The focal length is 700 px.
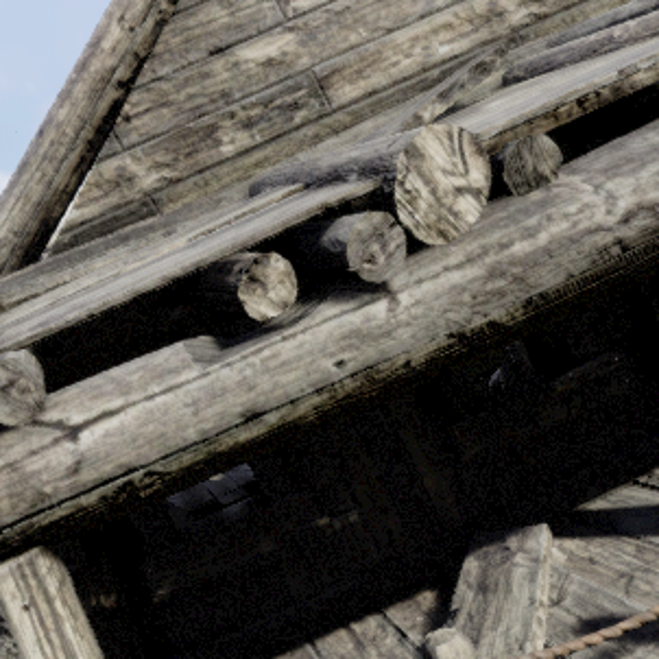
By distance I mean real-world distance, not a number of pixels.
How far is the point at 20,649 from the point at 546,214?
8.98ft

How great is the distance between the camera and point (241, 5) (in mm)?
5537

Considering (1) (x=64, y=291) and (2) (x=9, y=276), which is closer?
(1) (x=64, y=291)

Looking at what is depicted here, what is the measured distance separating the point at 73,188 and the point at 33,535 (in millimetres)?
3260

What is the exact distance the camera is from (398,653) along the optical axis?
4183 millimetres

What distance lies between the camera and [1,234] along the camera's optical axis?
15.7 ft

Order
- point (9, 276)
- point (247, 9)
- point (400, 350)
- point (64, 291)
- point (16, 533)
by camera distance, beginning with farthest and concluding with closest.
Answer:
point (247, 9) > point (9, 276) > point (64, 291) > point (400, 350) > point (16, 533)

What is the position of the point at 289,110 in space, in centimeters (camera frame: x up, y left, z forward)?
(157, 36, 560)

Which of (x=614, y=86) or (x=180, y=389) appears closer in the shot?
(x=180, y=389)

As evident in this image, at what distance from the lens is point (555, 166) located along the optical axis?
337 cm

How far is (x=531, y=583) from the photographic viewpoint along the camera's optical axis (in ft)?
13.8

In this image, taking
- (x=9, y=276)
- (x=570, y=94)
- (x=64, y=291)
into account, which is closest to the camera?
(x=570, y=94)

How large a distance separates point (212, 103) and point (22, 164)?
1.45 metres

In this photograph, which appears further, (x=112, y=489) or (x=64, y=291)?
(x=64, y=291)

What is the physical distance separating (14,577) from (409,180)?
2.23m

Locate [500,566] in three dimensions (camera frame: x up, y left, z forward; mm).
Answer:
(-1495, -1044, 4473)

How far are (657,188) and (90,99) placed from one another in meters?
3.61

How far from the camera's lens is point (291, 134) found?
5600mm

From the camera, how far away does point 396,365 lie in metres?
2.98

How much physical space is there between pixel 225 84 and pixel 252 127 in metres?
0.36

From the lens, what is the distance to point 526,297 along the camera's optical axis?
10.3 feet

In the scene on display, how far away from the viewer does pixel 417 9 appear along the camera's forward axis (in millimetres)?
5904

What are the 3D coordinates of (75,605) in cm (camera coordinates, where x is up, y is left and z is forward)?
(-113, 104, 261)
